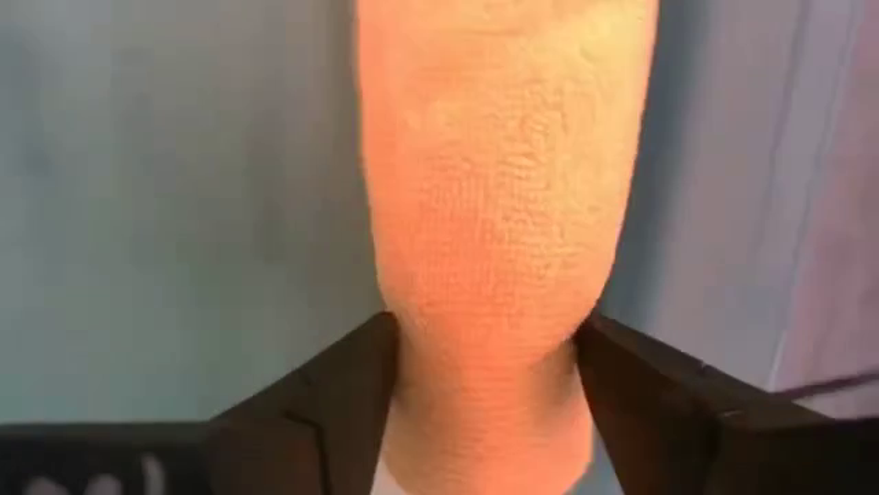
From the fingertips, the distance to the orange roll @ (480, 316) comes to 1.9 cm.
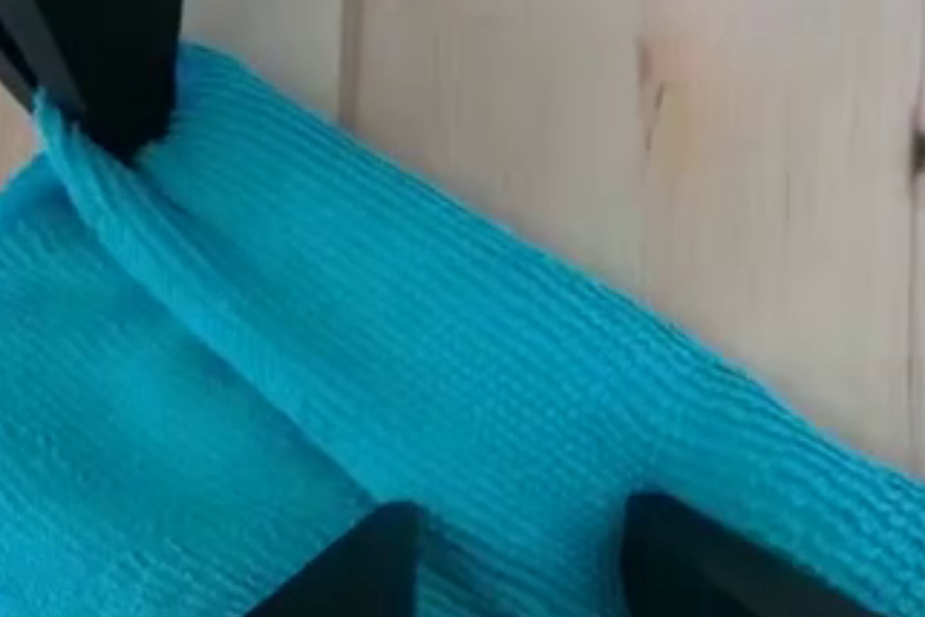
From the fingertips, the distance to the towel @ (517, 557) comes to 0.2 cm.
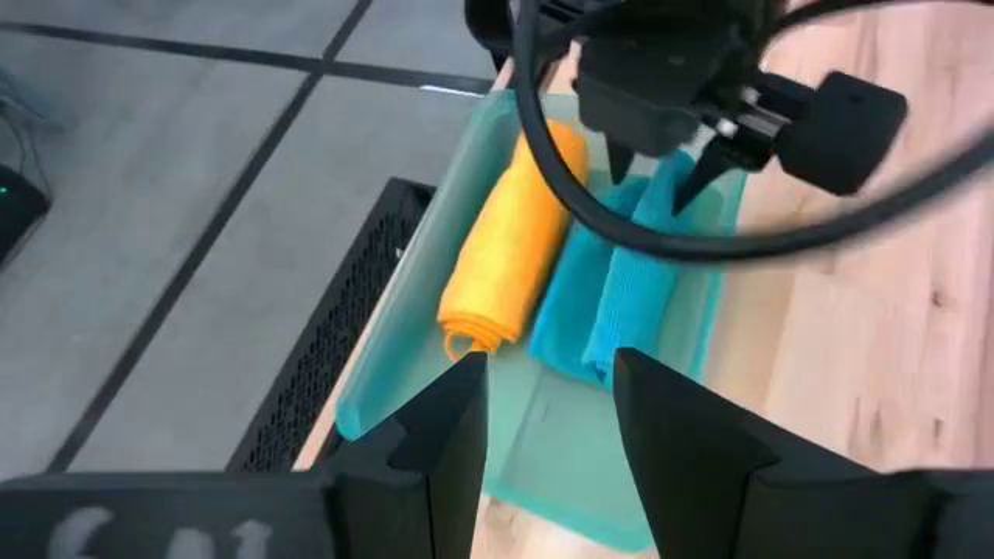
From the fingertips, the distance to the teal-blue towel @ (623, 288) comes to 18.0 cm.
